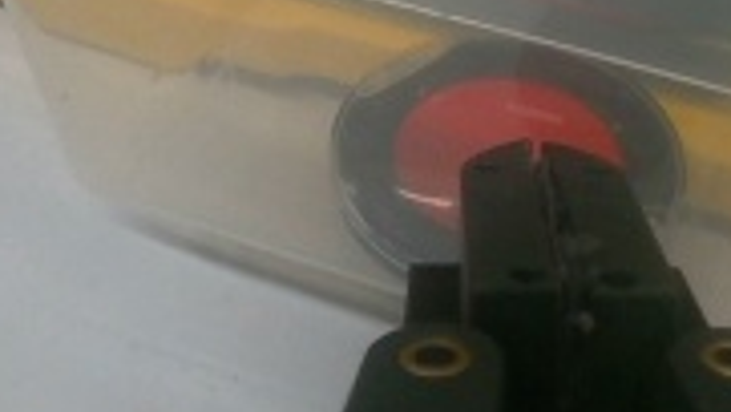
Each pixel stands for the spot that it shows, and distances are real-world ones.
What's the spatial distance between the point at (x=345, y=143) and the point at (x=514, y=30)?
3.9 cm
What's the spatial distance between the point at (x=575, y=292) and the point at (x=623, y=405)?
1.1 cm
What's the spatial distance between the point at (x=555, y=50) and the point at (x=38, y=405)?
11.6 cm
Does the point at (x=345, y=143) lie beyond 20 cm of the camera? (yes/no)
No
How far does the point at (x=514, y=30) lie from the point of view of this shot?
8.9 cm
